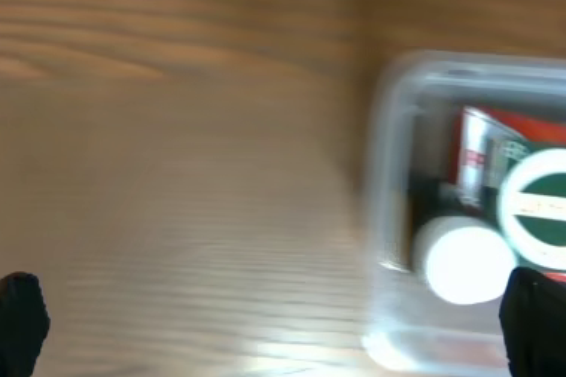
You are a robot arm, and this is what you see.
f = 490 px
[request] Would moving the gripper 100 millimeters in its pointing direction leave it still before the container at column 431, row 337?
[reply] yes
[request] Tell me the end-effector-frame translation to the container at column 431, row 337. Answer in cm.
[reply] Move the gripper 10.4 centimeters to the right, 17.3 centimeters down and 13.6 centimeters forward.
